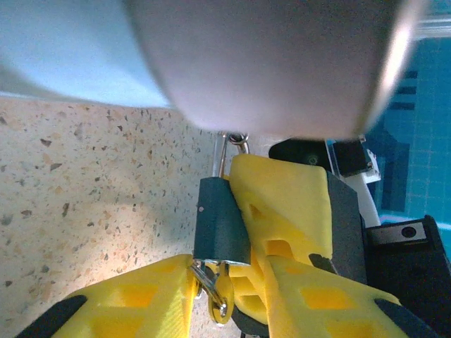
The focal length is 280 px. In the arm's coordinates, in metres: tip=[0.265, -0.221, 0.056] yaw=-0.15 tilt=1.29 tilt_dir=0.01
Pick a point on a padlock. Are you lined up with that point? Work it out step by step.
Padlock: at (220, 221)
Going straight down, the gripper lands at: (112, 245)
Offset right in the image: about -0.006 m (measured in the arm's xy plane; from this camera angle, the point appears right of the landing spot)
Offset up in the image: about 0.022 m
Image right, in the arm's axes = (cos(yaw), sin(yaw)) = (cos(-0.15), sin(-0.15)) = (0.989, -0.149)
Image up, in the arm's axes = (-sin(yaw), cos(yaw)) = (0.149, 0.989)
Move = offset right * image right + offset up * image up = -0.006 * (0.989, -0.149) + 0.022 * (0.149, 0.989) = (-0.003, 0.023) m
Goal = tip + move = (0.265, -0.221) + (-0.003, 0.023) = (0.262, -0.198) m
Length of the move = sqrt((-0.003)^2 + 0.023^2) = 0.023 m
Lined up (within 0.02 m)? 0.023 >= 0.02, so no
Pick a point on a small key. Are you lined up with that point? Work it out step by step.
Small key: at (223, 286)
Going straight down, the gripper lands at: (112, 245)
Offset right in the image: about -0.012 m (measured in the arm's xy plane; from this camera angle, the point appears right of the landing spot)
Offset up in the image: about 0.003 m
Image right, in the arm's axes = (cos(yaw), sin(yaw)) = (cos(-0.15), sin(-0.15)) = (0.989, -0.149)
Image up, in the arm's axes = (-sin(yaw), cos(yaw)) = (0.149, 0.989)
Move = offset right * image right + offset up * image up = -0.012 * (0.989, -0.149) + 0.003 * (0.149, 0.989) = (-0.011, 0.005) m
Goal = tip + move = (0.265, -0.221) + (-0.011, 0.005) = (0.254, -0.216) m
Length of the move = sqrt((-0.011)^2 + 0.005^2) = 0.012 m
Lined up (within 0.02 m)? 0.012 < 0.02, so yes
